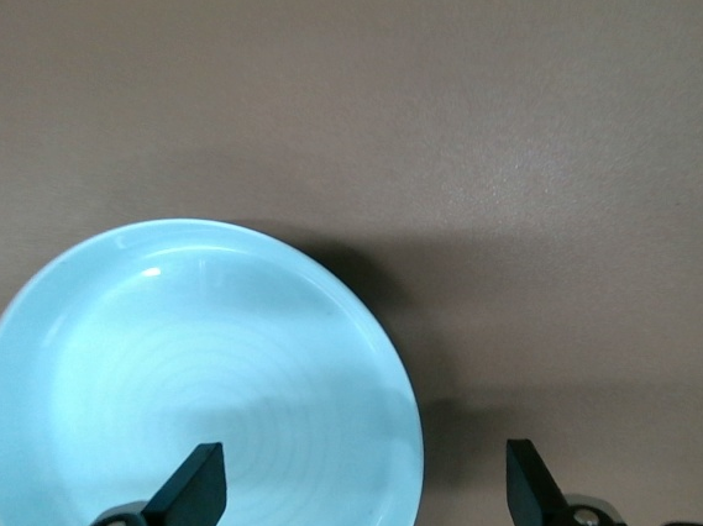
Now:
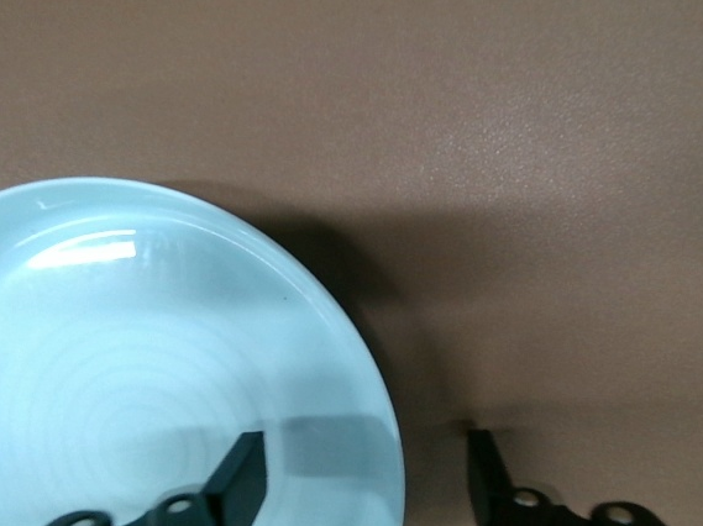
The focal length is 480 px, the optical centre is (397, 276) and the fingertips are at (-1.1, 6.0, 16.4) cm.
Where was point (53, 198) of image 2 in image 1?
[134, 237]
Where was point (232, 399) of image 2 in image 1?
[282, 391]
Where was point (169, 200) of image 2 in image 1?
[240, 235]
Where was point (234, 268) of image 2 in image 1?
[288, 287]
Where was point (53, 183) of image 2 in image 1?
[136, 226]
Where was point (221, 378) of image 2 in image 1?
[274, 374]
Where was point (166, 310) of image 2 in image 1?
[232, 321]
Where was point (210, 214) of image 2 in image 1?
[271, 245]
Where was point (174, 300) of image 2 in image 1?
[238, 312]
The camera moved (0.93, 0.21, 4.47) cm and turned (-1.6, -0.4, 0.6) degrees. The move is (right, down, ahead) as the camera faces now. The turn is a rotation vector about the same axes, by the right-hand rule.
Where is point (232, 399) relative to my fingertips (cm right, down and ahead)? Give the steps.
Same point in image 1: (282, 391)
Lens distortion: small
Corrected for the turn = (282, 391) rotated by (1.6, 0.4, -0.6) degrees = (287, 378)
Parallax in x = 287 − 232 = 55 px
Pixels from centre = 287 − 397 = -110 px
Depth = (focal length × move right − pixels from centre × move ahead) ÷ parallax = (480 × 0.93 − (-110) × 4.47) ÷ 55 = (446.4 − (-491.7)) ÷ 55 = 938.1 ÷ 55 = 17.1 cm
Right of the camera = (x − centre x) × depth ÷ focal length = (232 − 397) × 17.1 ÷ 480 = -5.9 cm
Down from the camera = (y − centre y) × depth ÷ focal length = (399 − 276) × 17.1 ÷ 480 = 4.4 cm
From the fingertips = (right, down, depth) − fingertips = (-5.9, 4.4, 17.1) − (-1.1, 6.0, 16.4) = (-4.8, -1.6, 0.7) cm
Between the fingers? maybe
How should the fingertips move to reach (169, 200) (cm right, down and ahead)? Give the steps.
Same point in image 1: (240, 235)
Lens distortion: small
Corrected for the turn = (240, 235) rotated by (1.6, 0.4, -0.6) degrees = (243, 223)
Parallax in x = 243 − 169 = 74 px
Pixels from centre = 243 − 397 = -154 px
Depth = (focal length × move right − pixels from centre × move ahead) ÷ parallax = (480 × 0.93 − (-154) × 4.47) ÷ 74 = (446.4 − (-688.38)) ÷ 74 = 1134.78 ÷ 74 = 15.3 cm
Right of the camera = (x − centre x) × depth ÷ focal length = (169 − 397) × 15.3 ÷ 480 = -7.3 cm
Down from the camera = (y − centre y) × depth ÷ focal length = (200 − 276) × 15.3 ÷ 480 = -2.4 cm
From the fingertips = (right, down, depth) − fingertips = (-7.3, -2.4, 15.3) − (-1.1, 6.0, 16.4) = (-6.2, -8.4, -1.1) cm
Between the fingers? no
